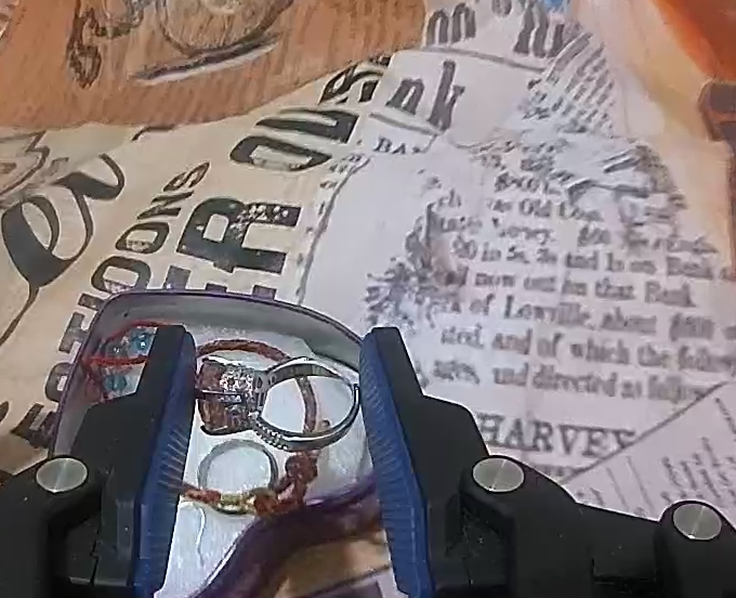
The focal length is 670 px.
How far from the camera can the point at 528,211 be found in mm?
232

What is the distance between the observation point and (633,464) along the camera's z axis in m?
0.18

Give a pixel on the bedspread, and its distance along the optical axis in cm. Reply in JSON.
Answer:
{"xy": [615, 228], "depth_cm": 22.3}

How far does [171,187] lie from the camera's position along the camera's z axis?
0.27 metres

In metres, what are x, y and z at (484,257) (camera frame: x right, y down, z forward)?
(0.039, -0.013, 0.224)

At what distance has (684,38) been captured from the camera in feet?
1.30

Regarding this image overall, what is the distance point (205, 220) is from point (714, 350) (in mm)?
185

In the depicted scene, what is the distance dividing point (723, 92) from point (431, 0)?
20.3cm

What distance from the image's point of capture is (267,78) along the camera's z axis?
40.2cm

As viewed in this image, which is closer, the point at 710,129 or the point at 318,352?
the point at 318,352

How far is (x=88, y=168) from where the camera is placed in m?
0.31

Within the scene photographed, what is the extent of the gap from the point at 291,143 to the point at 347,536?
162mm

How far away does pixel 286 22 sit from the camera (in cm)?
41.8

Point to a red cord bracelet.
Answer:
(258, 482)

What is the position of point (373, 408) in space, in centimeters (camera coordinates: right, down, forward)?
(0.1, 1.8, 10.6)

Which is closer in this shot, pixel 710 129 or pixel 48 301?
pixel 48 301

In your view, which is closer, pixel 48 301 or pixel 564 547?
pixel 564 547

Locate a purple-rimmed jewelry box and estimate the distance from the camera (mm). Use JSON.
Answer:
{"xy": [225, 325], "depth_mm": 197}

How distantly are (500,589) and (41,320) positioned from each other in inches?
8.40

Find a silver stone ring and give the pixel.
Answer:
(279, 395)

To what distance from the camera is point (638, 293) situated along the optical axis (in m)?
0.21
